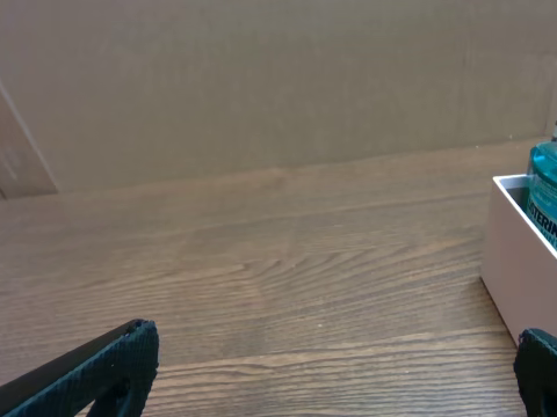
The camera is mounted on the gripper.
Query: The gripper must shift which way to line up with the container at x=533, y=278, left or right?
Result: right
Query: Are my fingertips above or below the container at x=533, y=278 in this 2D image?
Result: below
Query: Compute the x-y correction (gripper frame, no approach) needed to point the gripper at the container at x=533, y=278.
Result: right: 127 millimeters, down: 73 millimeters
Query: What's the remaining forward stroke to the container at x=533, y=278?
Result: ~126 millimeters
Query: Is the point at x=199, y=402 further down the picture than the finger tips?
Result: yes
